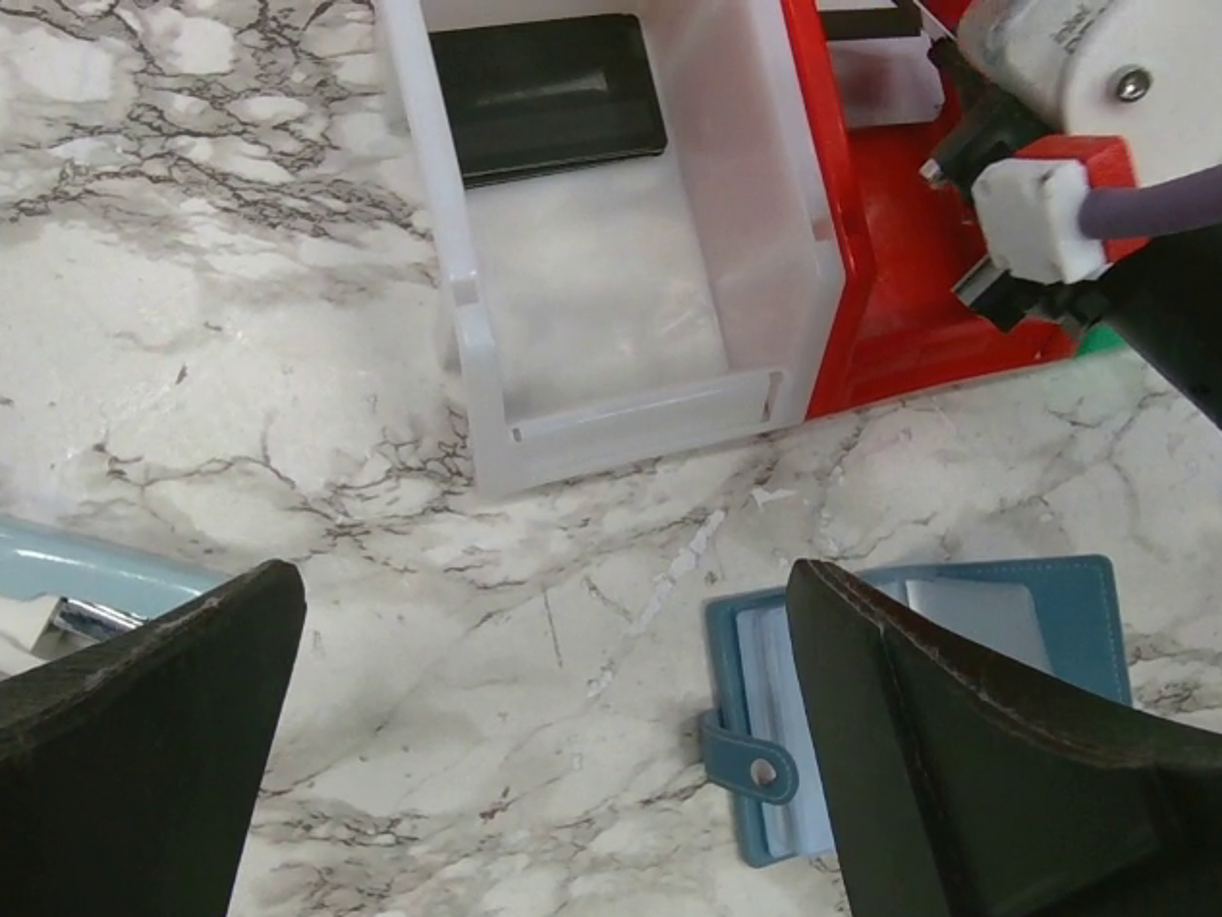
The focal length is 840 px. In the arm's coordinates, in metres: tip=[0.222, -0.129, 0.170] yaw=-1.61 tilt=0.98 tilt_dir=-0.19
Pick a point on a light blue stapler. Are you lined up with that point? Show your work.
Light blue stapler: at (20, 593)
Where the gripper would land if lowered straight down: (470, 564)
Gap right in the image ≈ -0.136 m
Gap up in the image ≈ -0.007 m
Image right, in the arm's axes = (cos(yaw), sin(yaw)) = (cos(-1.61), sin(-1.61)) = (-0.039, -0.999)
Image up, in the arm's axes = (-sin(yaw), cos(yaw)) = (0.999, -0.039)
Move = gap right × image right + gap up × image up = -0.136 × (-0.039, -0.999) + (-0.007) × (0.999, -0.039) = (-0.002, 0.136) m
New position = tip + move = (0.222, -0.129) + (-0.002, 0.136) = (0.220, 0.007) m
Length of the move = √((-0.002)² + 0.136²) = 0.136 m
Lined up (within 0.02 m)? 0.136 ≥ 0.02, so no
